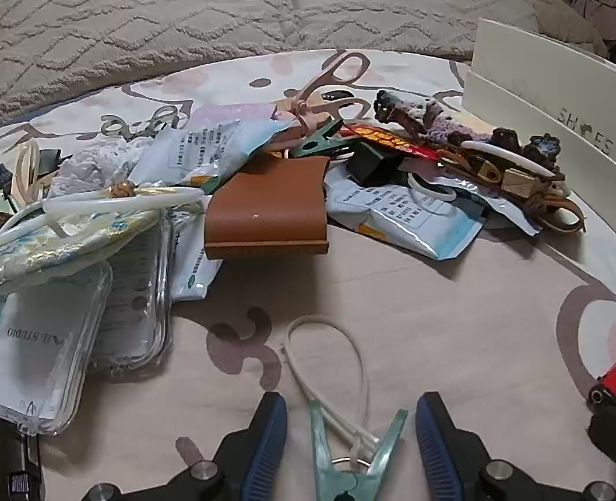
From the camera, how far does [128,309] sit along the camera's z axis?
0.13 metres

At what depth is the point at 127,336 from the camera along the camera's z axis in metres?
0.12

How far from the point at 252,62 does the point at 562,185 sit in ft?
1.24

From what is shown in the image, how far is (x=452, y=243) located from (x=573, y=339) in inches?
2.99

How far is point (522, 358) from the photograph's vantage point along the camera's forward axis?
0.12m

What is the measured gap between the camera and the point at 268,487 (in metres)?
0.08

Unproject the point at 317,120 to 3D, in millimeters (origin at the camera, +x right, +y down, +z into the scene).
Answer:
(5, -100, 262)

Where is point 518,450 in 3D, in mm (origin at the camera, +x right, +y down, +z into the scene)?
(71, 66, 92)

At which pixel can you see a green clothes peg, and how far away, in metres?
[352, 482], 0.088 metres

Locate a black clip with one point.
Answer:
(20, 470)

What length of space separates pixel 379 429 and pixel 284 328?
0.175 feet

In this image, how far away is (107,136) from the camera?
26.6 cm

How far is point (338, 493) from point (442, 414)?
0.04 meters

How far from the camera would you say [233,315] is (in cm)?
14.1

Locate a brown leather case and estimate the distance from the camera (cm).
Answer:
(267,211), 12.9 cm

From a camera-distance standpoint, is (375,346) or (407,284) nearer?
(375,346)

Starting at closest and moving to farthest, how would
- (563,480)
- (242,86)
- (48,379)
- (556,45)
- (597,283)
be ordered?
(563,480), (48,379), (597,283), (556,45), (242,86)

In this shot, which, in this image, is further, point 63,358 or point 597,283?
point 597,283

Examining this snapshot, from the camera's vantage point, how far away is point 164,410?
0.359 feet

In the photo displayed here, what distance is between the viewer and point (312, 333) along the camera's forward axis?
13.4 cm
